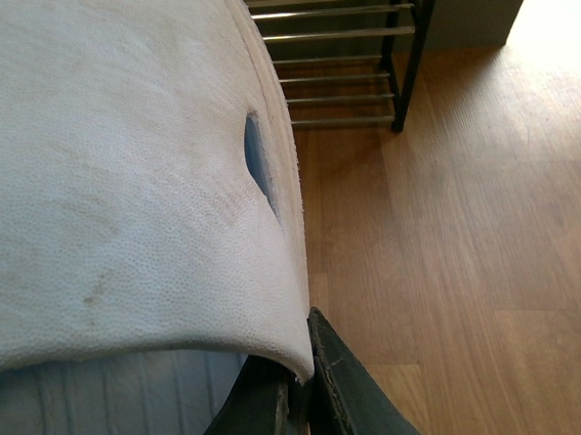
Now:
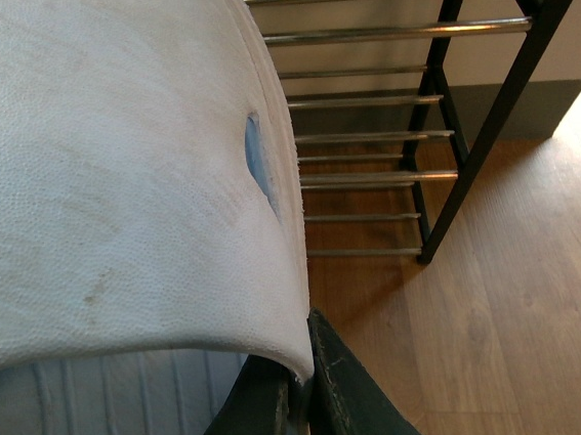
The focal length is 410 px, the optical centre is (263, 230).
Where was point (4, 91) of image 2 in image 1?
moved
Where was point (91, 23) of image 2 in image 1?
moved
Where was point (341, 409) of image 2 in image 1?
on the gripper
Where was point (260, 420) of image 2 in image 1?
on the gripper
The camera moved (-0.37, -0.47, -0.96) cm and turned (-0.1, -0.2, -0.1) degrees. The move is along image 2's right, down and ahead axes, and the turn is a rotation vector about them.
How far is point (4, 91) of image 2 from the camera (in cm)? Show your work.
Same point in image 1: it moved, so can't triangulate
Estimated depth ~ 6.4 cm
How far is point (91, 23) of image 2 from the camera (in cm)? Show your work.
Same point in image 1: it moved, so can't triangulate
Estimated depth ~ 7.5 cm
